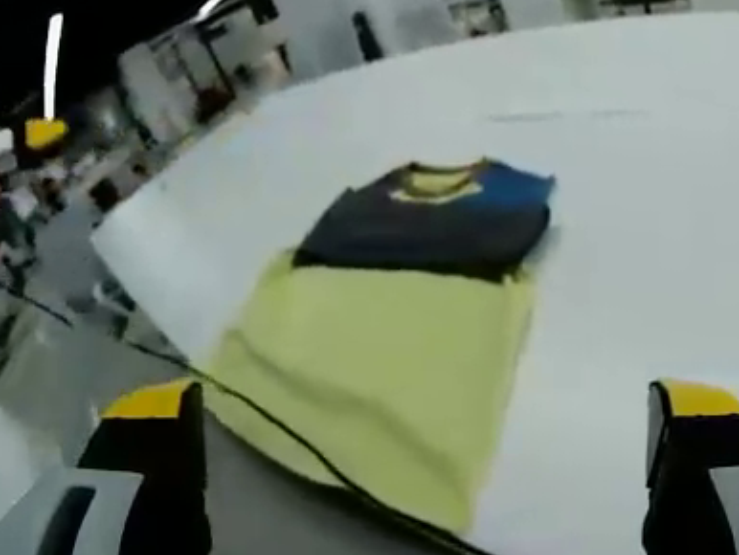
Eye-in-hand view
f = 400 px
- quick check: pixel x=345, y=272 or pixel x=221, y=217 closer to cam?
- Pixel x=345, y=272
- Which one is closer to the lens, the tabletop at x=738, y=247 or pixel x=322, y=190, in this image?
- The tabletop at x=738, y=247
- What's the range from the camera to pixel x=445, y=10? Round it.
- 2.94 metres
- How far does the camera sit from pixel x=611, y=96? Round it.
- 0.51 metres
